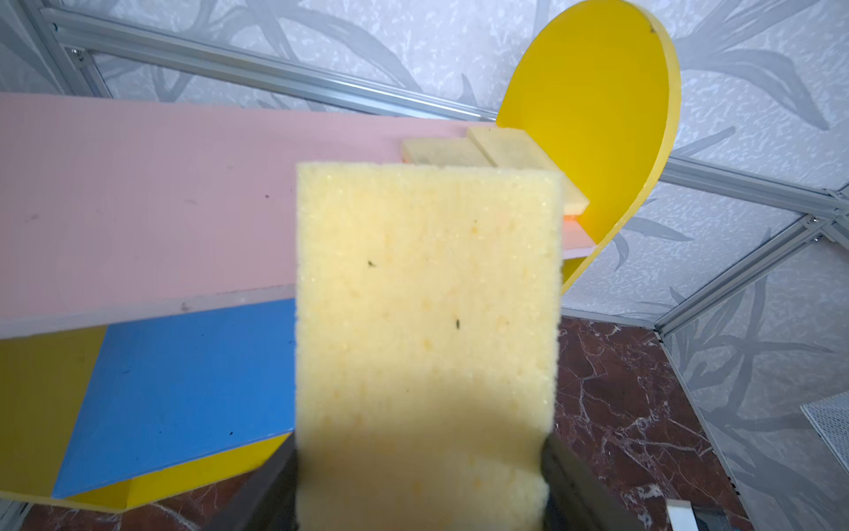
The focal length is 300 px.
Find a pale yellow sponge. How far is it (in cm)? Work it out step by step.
Pixel: (429, 249)
Endpoints: (296, 346), (557, 348)
Span in pixels = sqrt((557 - 296)^2 + (348 - 346)^2) = 261 px
Real span ≈ 6.9 cm
Distance = focal length * real span / span in pixels = 300 * 6.9 / 261 = 7.9 cm
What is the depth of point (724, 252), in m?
0.632
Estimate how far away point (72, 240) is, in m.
0.162
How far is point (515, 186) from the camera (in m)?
0.079
